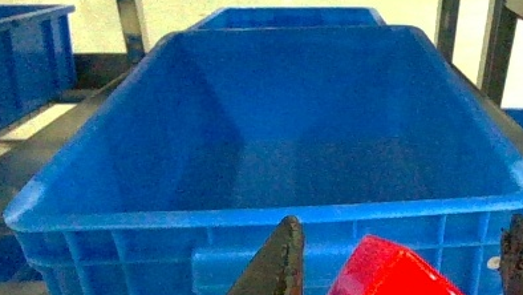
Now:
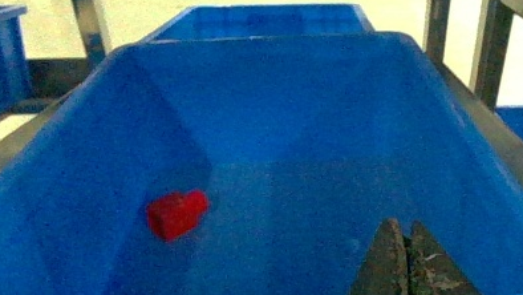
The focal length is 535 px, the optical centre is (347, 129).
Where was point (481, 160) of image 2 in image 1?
[472, 116]
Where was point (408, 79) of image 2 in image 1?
[416, 64]
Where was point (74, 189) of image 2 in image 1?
[139, 141]
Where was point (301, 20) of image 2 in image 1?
[322, 21]
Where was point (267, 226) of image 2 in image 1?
[292, 189]
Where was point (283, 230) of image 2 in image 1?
[306, 193]
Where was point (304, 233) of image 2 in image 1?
[324, 195]
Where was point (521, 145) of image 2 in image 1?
[517, 128]
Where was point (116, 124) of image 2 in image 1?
[167, 96]
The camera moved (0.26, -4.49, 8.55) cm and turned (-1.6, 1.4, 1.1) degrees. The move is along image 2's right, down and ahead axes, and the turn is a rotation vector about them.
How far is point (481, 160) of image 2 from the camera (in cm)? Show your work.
Same point in image 1: (472, 116)
Lens distortion: small
Without the rotation = (472, 116) rotated by (1.6, -1.4, -1.1) degrees = (458, 99)
Shift in y = 99 − 160 = -61 px
Pixels from centre = 99 − 129 = -30 px
Depth = (focal length × move down − pixels from centre × move ahead) ÷ shift = (535 × (-4.49) − (-30) × 8.55) ÷ (-61) = (-2402.15 − (-256.5)) ÷ (-61) = -2145.65 ÷ (-61) = 35.2 cm
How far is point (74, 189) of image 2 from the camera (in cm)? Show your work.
Same point in image 1: (139, 141)
Lens distortion: small
Without the rotation = (139, 141) rotated by (1.6, -1.4, -1.1) degrees = (124, 130)
Shift in y = 130 − 189 = -59 px
Pixels from centre = 130 − 129 = 1 px
Depth = (focal length × move down − pixels from centre × move ahead) ÷ shift = (535 × (-4.49) − 1 × 8.55) ÷ (-59) = (-2402.15 − 8.55) ÷ (-59) = -2410.7 ÷ (-59) = 40.9 cm
